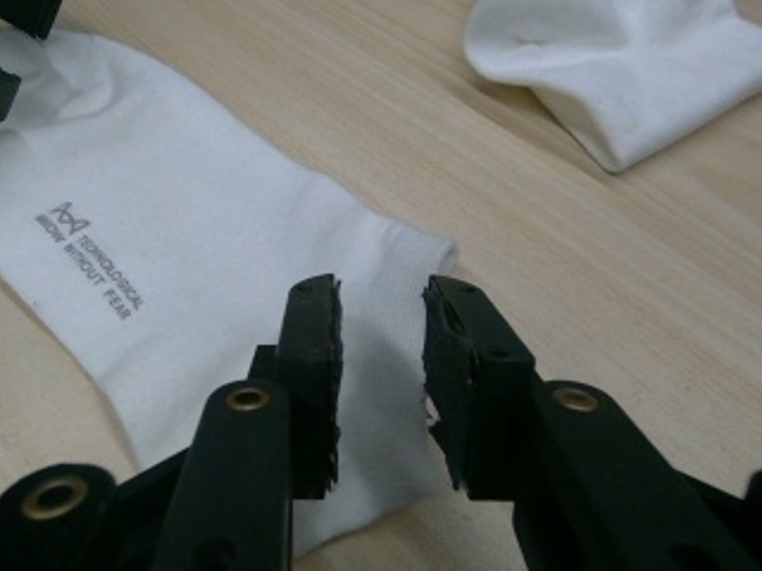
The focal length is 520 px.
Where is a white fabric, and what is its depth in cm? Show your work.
Location: (151, 224)
Edges: (113, 405), (273, 148)
Size in pixels = √((273 - 113)² + (405 - 148)²) = 303 px
Real size ≈ 8.4 cm
Distance = focal length × real size / size in pixels = 520 × 8.4 / 303 = 14.4 cm
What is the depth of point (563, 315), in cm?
13.4
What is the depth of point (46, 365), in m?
0.126
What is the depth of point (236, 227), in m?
0.142
